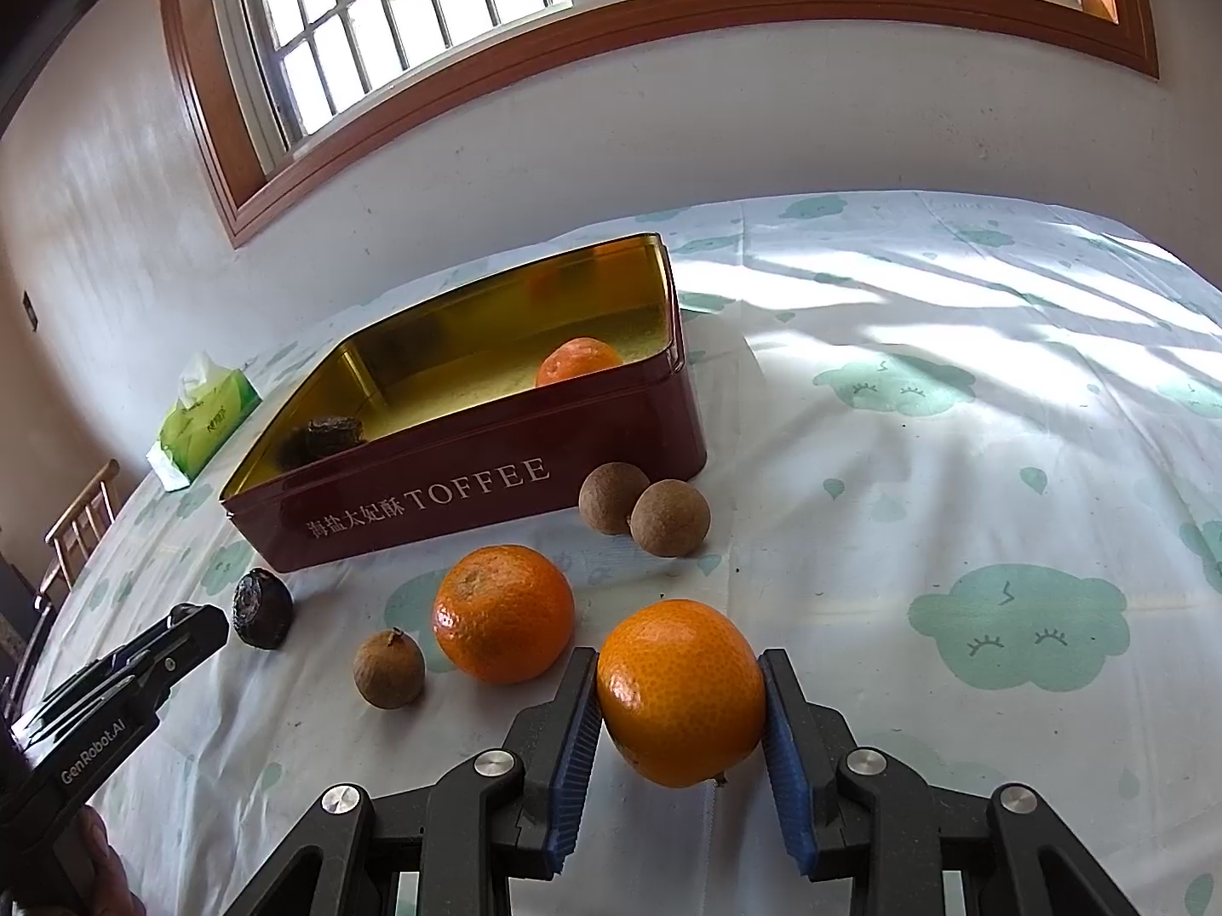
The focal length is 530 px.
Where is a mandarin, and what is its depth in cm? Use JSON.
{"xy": [679, 690], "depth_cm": 9.5}
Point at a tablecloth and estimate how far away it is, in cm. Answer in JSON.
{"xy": [1022, 480], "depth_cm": 15.7}
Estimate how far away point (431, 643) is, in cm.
16.3
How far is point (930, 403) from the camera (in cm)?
19.4
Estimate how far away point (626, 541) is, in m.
0.176
